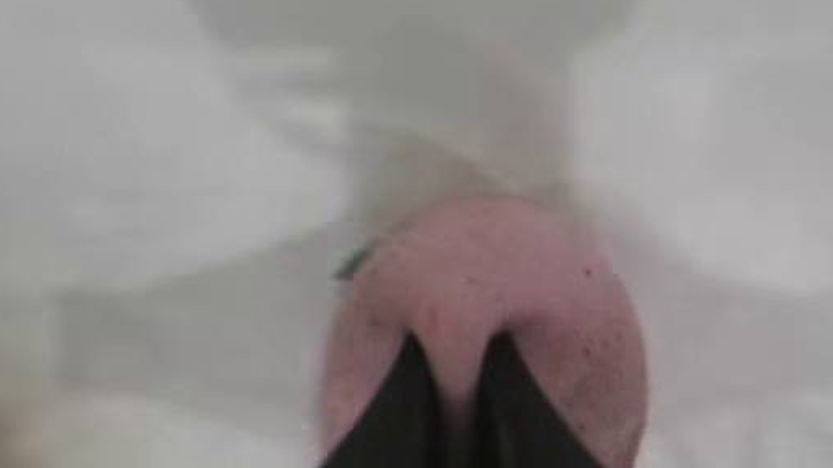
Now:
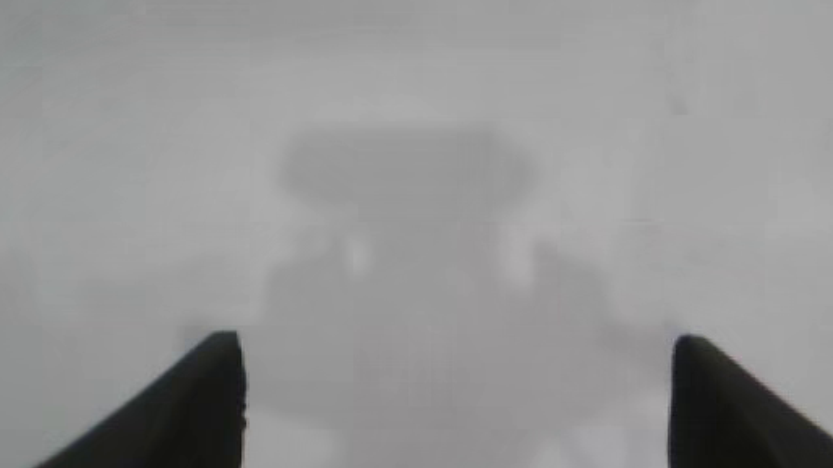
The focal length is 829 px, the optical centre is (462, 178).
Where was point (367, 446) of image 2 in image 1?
out of view
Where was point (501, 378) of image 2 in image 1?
out of view
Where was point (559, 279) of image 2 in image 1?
out of view
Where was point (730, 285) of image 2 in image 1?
out of view
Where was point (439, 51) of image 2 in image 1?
out of view
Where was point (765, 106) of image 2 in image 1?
out of view
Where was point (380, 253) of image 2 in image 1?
out of view
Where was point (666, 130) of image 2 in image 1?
out of view
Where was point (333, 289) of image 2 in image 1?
out of view
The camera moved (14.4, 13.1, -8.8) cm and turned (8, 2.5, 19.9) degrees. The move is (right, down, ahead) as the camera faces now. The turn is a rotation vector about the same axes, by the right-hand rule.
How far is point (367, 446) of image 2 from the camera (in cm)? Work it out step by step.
Match in image 1: out of view, so can't triangulate
Depth: about 29.5 cm
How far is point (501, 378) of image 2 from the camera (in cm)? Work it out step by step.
Match in image 1: out of view, so can't triangulate
Depth: about 29.9 cm
